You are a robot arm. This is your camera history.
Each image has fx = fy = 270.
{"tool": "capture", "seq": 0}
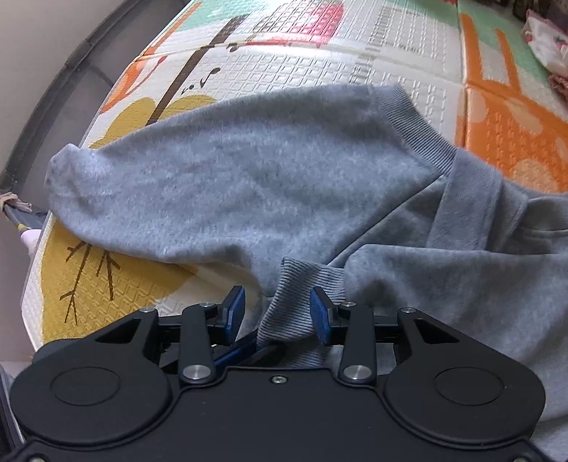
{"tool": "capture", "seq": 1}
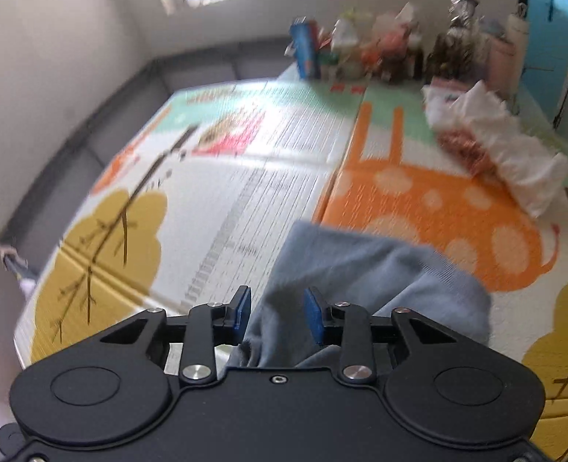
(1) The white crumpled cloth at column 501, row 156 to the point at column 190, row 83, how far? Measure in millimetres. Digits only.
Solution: 1853
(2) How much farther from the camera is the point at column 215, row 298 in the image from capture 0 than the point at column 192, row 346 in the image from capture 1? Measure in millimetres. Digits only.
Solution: 173
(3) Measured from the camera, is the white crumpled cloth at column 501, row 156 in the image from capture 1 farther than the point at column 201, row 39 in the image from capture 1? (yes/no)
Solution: no
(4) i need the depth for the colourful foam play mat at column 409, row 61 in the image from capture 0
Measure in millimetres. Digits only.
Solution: 283
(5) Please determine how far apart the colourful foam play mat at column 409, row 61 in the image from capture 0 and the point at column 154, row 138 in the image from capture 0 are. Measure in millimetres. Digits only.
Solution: 330
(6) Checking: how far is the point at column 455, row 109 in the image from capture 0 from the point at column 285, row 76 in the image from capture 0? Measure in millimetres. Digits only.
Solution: 213
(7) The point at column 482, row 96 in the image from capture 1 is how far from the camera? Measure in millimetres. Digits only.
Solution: 354
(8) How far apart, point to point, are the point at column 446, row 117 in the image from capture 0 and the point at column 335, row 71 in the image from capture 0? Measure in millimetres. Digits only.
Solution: 146
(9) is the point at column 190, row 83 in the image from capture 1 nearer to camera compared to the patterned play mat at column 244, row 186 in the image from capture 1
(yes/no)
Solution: no
